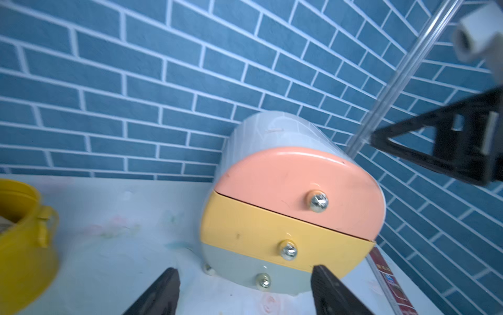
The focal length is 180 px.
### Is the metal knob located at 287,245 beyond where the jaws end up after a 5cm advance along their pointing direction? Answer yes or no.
yes

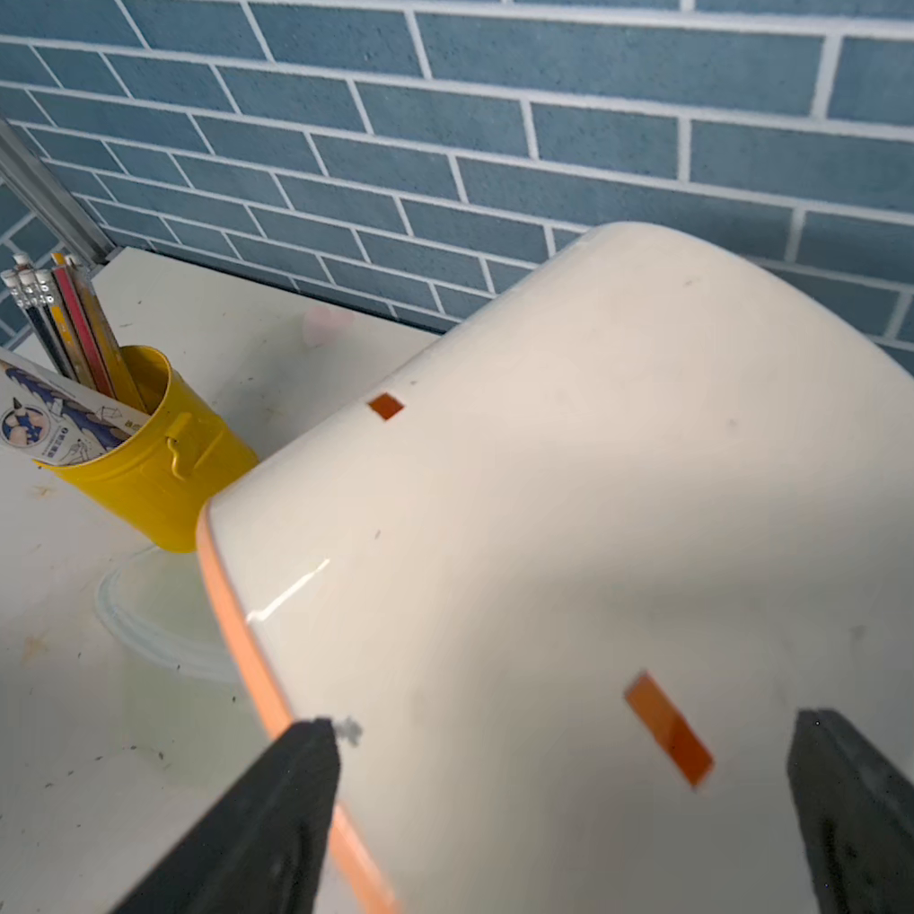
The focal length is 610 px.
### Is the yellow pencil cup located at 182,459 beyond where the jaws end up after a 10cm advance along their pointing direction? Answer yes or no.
yes

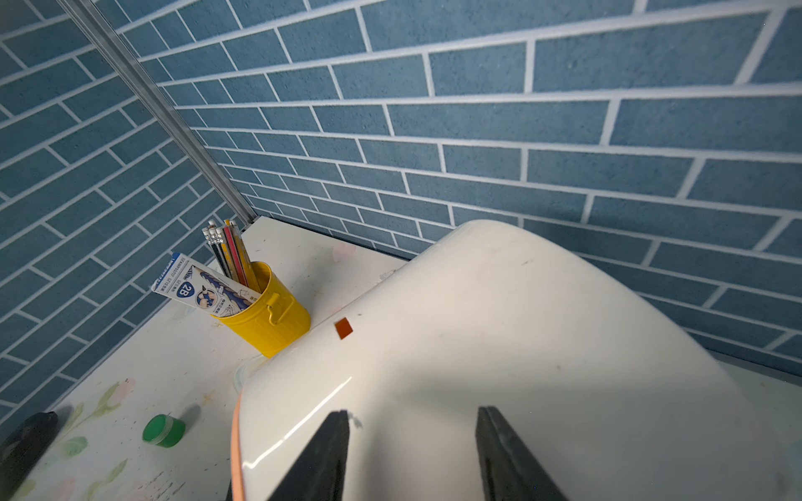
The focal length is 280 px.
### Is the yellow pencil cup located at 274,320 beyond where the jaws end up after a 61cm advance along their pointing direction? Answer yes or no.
no

